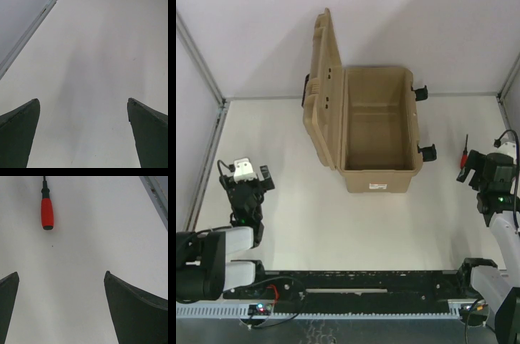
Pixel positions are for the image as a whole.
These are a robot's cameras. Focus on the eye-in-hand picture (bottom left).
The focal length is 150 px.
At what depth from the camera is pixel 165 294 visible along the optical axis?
28.7cm

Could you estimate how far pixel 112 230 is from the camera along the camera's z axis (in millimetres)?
290

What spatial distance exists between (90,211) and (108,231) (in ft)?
0.173

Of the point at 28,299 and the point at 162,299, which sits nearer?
the point at 162,299

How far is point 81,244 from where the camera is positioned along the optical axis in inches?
11.15

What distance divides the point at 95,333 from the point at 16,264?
7.45 inches

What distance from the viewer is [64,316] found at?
266mm

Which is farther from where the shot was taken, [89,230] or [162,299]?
[89,230]

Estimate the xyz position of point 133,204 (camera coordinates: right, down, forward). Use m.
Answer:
(0.093, -0.105, 0.302)

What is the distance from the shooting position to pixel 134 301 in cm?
9.3

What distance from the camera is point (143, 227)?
0.973 feet

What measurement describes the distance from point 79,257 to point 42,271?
0.234 ft

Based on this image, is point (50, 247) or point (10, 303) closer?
point (10, 303)

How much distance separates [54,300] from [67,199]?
195mm

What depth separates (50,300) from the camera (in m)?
0.269

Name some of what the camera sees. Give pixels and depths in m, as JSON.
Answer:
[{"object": "screwdriver", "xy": [47, 212], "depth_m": 0.261}]

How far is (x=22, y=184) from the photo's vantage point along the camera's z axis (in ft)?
0.967

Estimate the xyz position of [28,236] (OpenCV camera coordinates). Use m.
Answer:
(-0.108, -0.045, 0.279)
